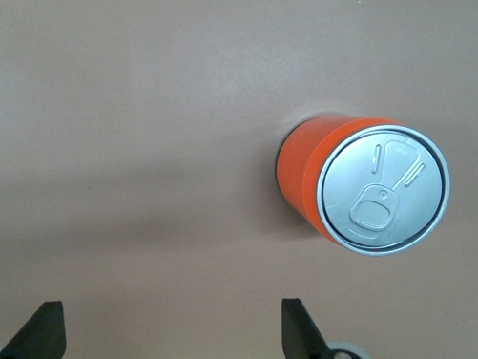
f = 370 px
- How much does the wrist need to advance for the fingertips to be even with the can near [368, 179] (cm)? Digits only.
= 29.0
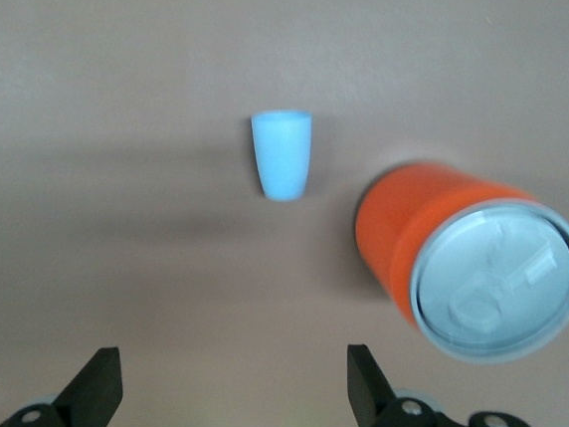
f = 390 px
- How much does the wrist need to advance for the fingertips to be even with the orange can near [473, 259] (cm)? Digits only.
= 19.5
